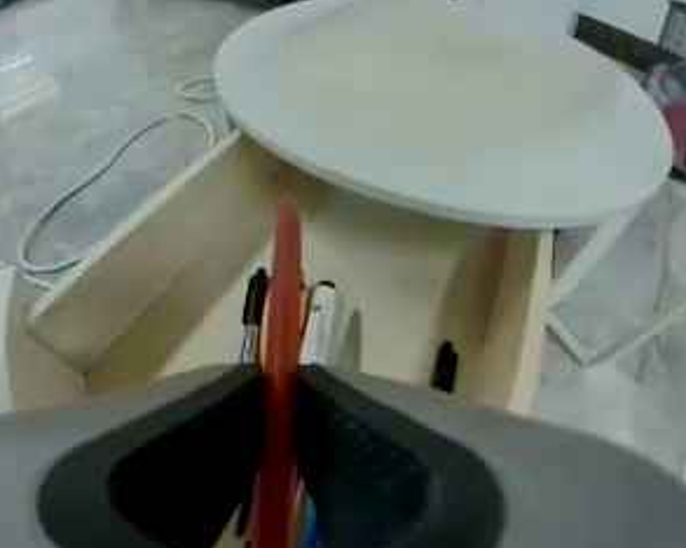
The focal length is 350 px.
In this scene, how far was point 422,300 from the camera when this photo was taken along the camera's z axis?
0.274 metres

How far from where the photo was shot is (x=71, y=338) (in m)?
0.186

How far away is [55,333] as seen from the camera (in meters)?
0.172

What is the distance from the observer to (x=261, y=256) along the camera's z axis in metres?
0.281

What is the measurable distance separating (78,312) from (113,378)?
58 mm

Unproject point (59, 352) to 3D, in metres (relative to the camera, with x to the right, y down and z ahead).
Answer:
(-0.171, 0.058, 0.181)

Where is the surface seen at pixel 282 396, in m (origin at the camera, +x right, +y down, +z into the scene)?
(-0.019, 0.040, 0.114)

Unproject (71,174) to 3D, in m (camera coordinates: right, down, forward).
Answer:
(-0.428, -0.139, 0.441)

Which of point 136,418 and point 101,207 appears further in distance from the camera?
point 101,207

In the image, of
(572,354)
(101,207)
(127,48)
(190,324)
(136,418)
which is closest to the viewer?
(136,418)

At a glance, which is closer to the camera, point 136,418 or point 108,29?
point 136,418

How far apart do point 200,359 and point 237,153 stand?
6.20 inches

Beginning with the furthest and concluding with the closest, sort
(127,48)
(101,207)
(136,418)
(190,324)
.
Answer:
(127,48) → (101,207) → (190,324) → (136,418)

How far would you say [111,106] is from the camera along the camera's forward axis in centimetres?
55.1

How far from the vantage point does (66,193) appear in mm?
414

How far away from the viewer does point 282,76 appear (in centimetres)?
25.2

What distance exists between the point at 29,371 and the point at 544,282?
0.287 m

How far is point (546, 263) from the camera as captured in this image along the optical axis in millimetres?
204

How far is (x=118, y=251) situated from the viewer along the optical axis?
0.192 metres

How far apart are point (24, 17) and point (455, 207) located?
2279mm

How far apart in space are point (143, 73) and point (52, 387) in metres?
0.755

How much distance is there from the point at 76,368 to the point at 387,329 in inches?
8.56

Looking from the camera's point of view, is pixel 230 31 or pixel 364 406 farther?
pixel 230 31
